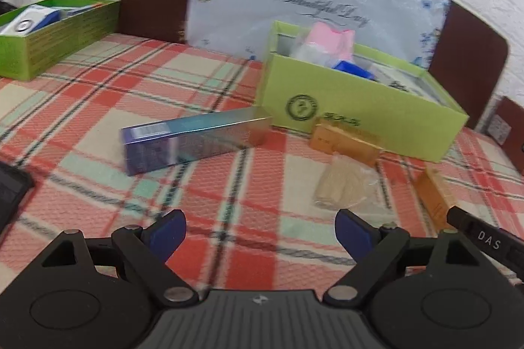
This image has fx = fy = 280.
Prompt: Depth estimate for the green box located at (298, 91), please.
A: 143mm
B: 292mm
C: 70mm
Response: B

Prompt: The long purple-teal box located at (156, 145) — how wide is it in reality?
A: 39mm
B: 20mm
Response: A

Prompt: From the long purple-teal box located at (156, 145), how far is the plaid bedspread located at (258, 231)?
A: 24mm
B: 105mm
C: 50mm
D: 222mm
Response: B

